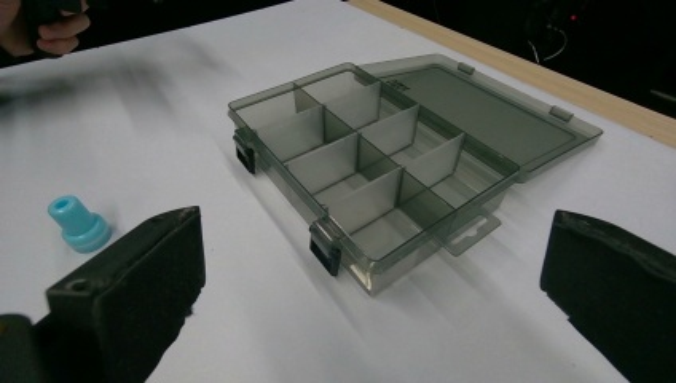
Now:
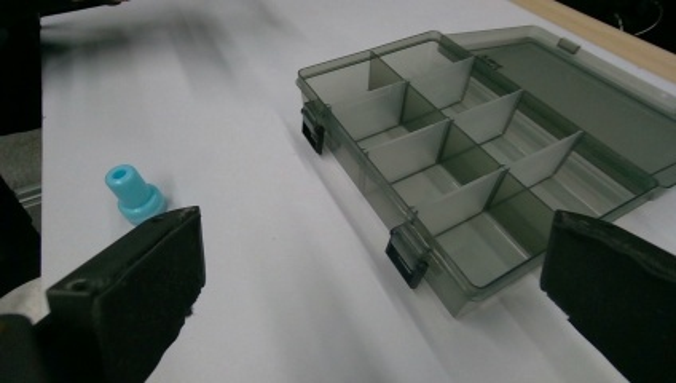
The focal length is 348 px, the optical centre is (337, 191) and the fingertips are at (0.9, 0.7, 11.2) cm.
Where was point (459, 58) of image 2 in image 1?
[369, 83]
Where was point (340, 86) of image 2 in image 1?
[269, 115]
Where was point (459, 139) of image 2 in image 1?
[369, 149]
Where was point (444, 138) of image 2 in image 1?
[356, 149]
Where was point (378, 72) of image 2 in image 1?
[302, 100]
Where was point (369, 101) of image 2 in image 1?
[290, 124]
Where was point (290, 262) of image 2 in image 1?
[227, 267]
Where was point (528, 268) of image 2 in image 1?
[421, 242]
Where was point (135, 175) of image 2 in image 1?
[78, 205]
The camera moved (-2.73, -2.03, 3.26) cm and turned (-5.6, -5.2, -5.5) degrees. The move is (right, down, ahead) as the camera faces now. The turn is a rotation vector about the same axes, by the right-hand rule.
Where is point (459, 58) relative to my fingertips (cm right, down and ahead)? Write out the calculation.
In image 1: (369, 83)
Lens distortion: small
Without the rotation = (369, 83) rotated by (5.6, 5.2, 5.5) degrees = (415, 48)
Disparity in x = 415 - 459 = -44 px
Pixels from centre = 415 - 337 = 78 px
Depth = (focal length * move right - pixels from centre * move ahead) / disparity = (348 * (-2.73) - 78 * 3.26) / (-44) = (-950.04 - 254.28) / (-44) = -1204.32 / (-44) = 27.4 cm
Right of the camera = (x - centre x) * depth / focal length = (459 - 337) * 27.4 / 348 = 9.6 cm
Down from the camera = (y - centre y) * depth / focal length = (58 - 191) * 27.4 / 348 = -10.5 cm
Offset = (right, down, depth) - fingertips = (9.6, -10.5, 27.4) - (0.9, 0.7, 11.2) = (8.7, -11.2, 16.2) cm
If I closed now, would that point be between the fingertips? no
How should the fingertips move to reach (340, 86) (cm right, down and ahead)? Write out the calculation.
In image 1: (269, 115)
Lens distortion: small
Without the rotation = (269, 115) rotated by (5.6, 5.2, 5.5) degrees = (309, 75)
Disparity in x = 309 - 340 = -31 px
Pixels from centre = 309 - 337 = -28 px
Depth = (focal length * move right - pixels from centre * move ahead) / disparity = (348 * (-2.73) - (-28) * 3.26) / (-31) = (-950.04 - (-91.28)) / (-31) = -858.76 / (-31) = 27.7 cm
Right of the camera = (x - centre x) * depth / focal length = (340 - 337) * 27.7 / 348 = 0.2 cm
Down from the camera = (y - centre y) * depth / focal length = (86 - 191) * 27.7 / 348 = -8.4 cm
Offset = (right, down, depth) - fingertips = (0.2, -8.4, 27.7) - (0.9, 0.7, 11.2) = (-0.7, -9.1, 16.5) cm
If I closed now, would that point be between the fingertips? no
